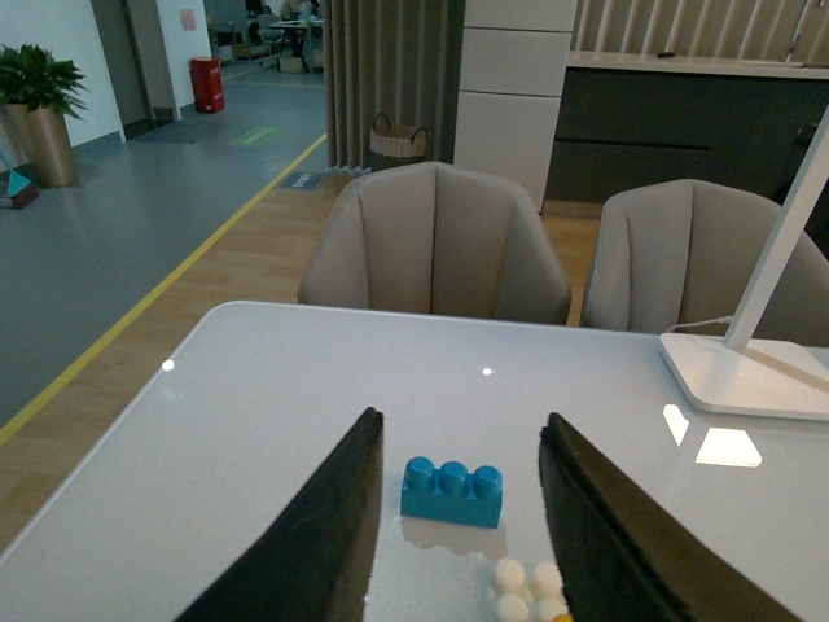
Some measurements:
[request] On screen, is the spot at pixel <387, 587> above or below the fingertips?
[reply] below
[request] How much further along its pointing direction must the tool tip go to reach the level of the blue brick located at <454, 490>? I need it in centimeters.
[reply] ~25.1 centimeters
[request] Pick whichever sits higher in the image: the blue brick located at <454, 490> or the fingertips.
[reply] the fingertips
